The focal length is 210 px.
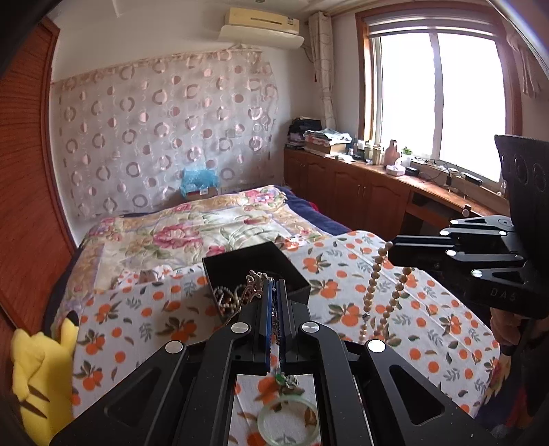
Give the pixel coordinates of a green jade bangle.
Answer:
(288, 422)

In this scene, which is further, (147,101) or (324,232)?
(147,101)

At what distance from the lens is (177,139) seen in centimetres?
171.0

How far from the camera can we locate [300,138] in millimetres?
2058

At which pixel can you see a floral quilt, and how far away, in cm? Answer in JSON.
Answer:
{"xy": [192, 233], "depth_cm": 106.6}

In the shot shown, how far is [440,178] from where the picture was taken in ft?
3.84

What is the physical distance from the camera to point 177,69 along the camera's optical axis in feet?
4.44

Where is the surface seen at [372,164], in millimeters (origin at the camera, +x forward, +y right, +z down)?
(1570, 824, -579)

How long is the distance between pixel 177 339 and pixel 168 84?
81.39 inches

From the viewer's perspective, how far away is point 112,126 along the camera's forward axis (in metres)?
1.30

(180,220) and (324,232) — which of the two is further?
(180,220)

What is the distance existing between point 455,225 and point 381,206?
1.39m

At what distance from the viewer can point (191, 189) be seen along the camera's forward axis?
1876 millimetres

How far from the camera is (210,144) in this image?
1898 millimetres

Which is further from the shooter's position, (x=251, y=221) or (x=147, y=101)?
(x=147, y=101)

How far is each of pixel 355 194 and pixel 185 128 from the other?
1642mm

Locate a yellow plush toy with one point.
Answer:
[38, 371]

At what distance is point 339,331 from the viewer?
27.4cm

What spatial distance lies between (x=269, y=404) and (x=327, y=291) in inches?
8.32

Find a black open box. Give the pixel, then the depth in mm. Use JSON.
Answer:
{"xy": [261, 266], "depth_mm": 377}

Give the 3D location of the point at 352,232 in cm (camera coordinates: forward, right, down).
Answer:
(51.3, 20.1, -0.2)
